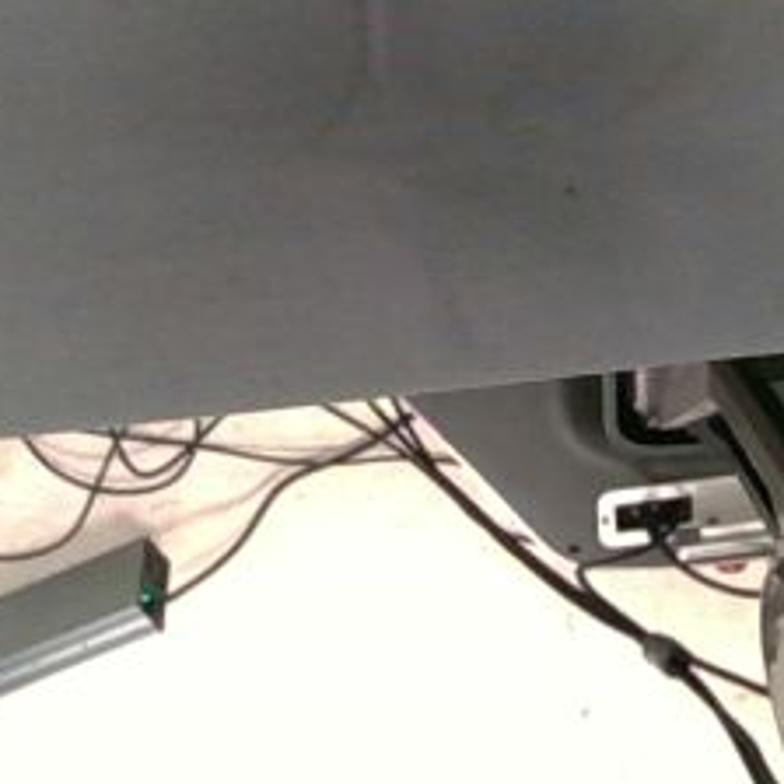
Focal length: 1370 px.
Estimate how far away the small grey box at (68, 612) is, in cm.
148.6
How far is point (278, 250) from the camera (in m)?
0.239
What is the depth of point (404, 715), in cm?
159.6
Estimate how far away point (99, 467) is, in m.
1.385
